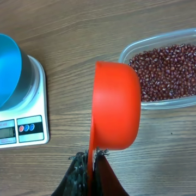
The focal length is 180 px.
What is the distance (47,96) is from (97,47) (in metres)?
0.162

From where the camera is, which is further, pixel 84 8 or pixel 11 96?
pixel 84 8

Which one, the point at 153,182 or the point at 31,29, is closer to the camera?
the point at 153,182

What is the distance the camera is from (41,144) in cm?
39.5

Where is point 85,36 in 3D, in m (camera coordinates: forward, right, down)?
(0.417, -0.030, -0.146)

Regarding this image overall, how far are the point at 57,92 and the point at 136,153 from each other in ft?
0.705

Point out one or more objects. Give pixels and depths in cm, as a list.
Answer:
- red-orange scoop (116, 106): 9.4 cm

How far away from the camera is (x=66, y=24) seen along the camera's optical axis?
0.438 metres

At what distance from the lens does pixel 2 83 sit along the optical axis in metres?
0.408

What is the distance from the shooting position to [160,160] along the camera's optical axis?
12.70 inches

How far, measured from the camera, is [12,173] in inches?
15.87

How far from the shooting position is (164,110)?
33.6 centimetres

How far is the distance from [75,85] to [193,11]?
28.7 centimetres

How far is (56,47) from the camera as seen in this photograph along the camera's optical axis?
434 mm

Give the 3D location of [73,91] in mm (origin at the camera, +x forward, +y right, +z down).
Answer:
(398, -55, -14)

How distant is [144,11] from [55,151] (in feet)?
1.187

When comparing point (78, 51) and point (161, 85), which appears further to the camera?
point (78, 51)

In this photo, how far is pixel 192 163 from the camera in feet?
1.009
